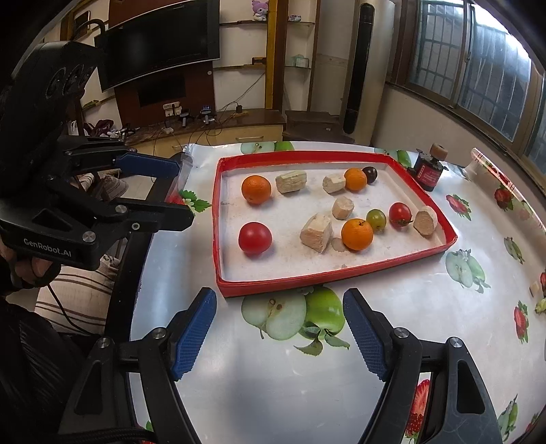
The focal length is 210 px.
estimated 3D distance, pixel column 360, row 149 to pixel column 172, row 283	38 centimetres.
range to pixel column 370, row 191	29 centimetres.
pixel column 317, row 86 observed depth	168 centimetres.
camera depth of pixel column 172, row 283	18 centimetres.
